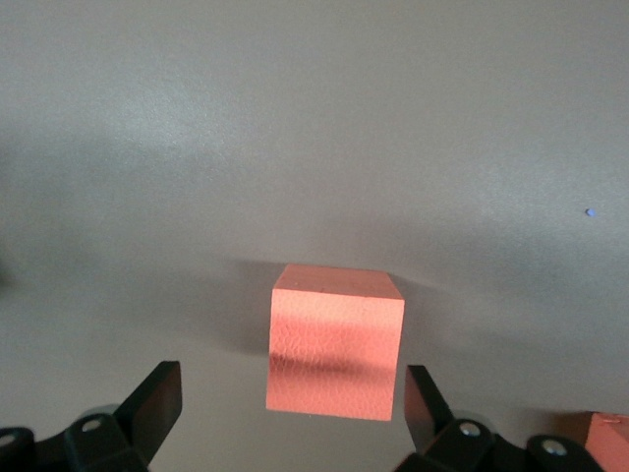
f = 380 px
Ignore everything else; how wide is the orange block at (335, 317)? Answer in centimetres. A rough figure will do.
6 centimetres

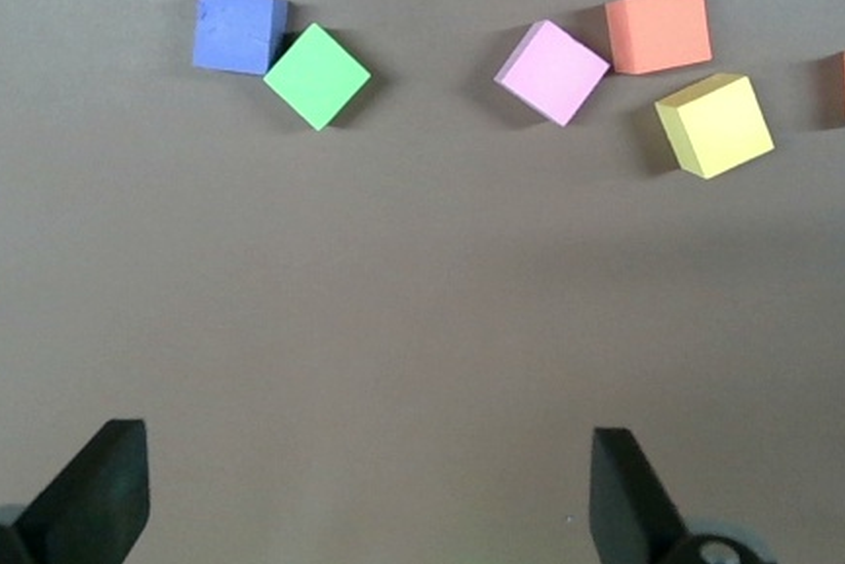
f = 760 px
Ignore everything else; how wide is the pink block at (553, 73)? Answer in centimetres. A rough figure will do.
7 centimetres

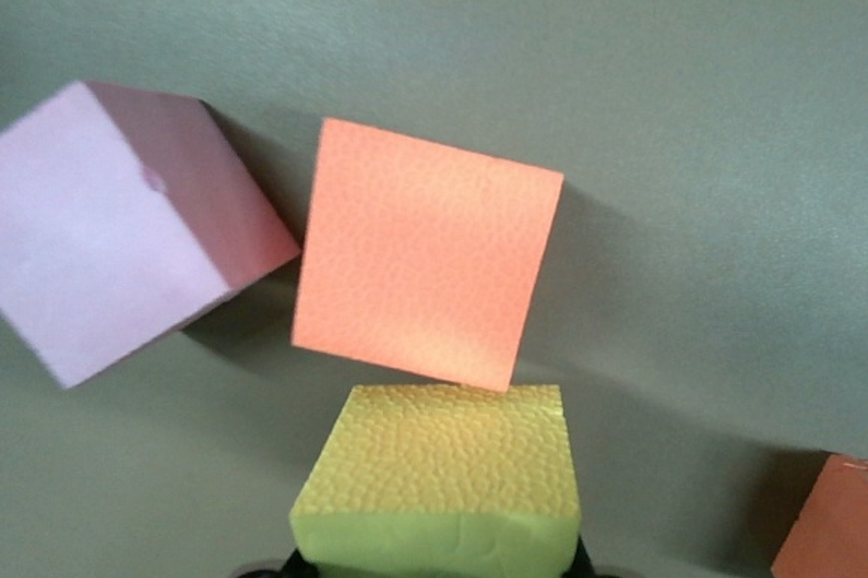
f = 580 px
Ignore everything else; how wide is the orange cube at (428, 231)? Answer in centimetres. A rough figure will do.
6 centimetres

